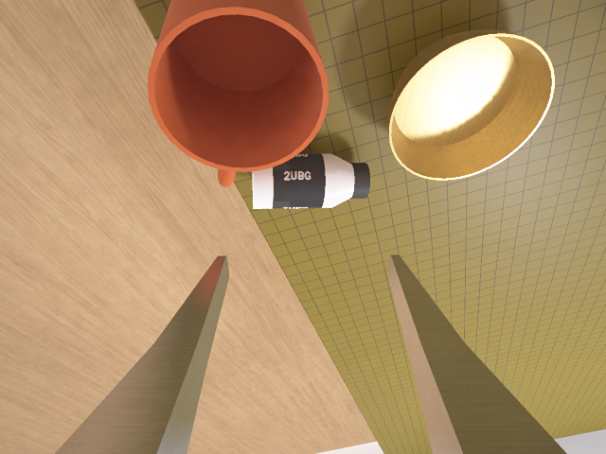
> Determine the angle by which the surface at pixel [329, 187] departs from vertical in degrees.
64
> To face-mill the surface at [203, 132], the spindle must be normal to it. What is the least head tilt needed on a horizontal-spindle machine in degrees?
0
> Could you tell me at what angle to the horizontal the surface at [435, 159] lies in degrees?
69
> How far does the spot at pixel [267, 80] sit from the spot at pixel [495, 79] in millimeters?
170
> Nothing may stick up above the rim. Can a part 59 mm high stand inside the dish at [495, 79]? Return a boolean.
False
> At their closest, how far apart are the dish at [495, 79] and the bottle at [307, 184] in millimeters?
25
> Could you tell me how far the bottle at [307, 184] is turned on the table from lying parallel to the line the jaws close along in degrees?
5
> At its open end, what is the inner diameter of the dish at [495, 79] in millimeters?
112
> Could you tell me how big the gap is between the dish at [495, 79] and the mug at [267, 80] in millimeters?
63
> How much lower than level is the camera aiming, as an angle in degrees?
43
